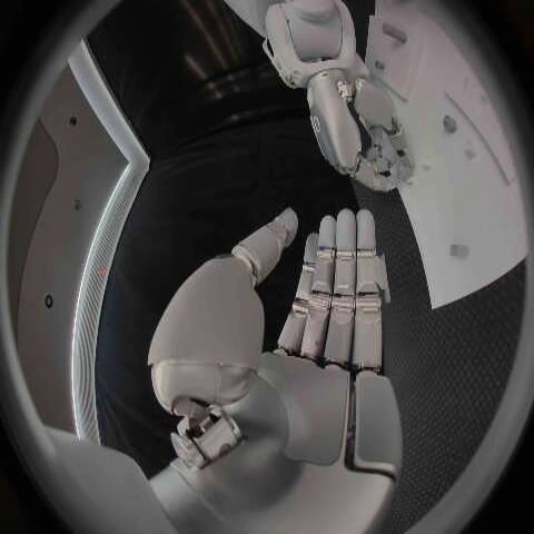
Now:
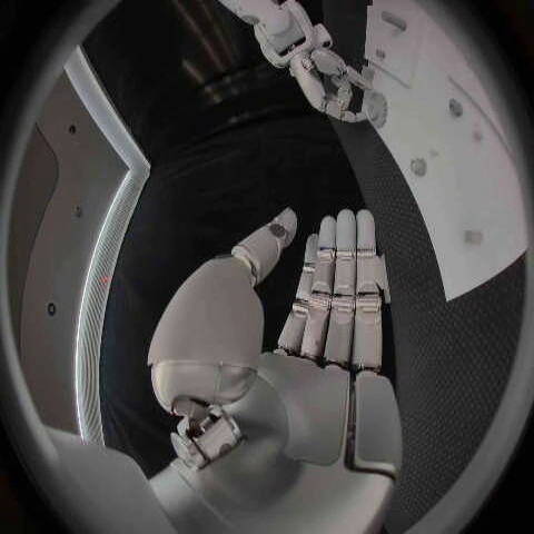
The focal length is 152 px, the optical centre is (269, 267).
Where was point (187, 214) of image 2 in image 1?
[187, 209]
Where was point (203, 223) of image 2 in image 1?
[202, 218]
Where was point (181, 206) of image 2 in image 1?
[181, 201]
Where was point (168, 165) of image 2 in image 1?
[168, 159]
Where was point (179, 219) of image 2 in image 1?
[179, 214]
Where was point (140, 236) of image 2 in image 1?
[139, 230]
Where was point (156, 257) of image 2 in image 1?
[155, 251]
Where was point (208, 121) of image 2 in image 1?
[210, 118]
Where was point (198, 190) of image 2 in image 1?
[198, 186]
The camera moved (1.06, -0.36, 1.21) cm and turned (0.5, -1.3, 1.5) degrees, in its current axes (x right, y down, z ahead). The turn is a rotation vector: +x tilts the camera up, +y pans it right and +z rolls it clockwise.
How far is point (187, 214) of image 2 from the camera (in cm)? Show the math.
In image 1: (187, 209)
Lens distortion: too large to triangulate
Estimated depth ≈ 87.7 cm
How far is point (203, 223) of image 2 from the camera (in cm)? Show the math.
In image 1: (202, 218)
Lens distortion: too large to triangulate
Estimated depth ≈ 82.1 cm
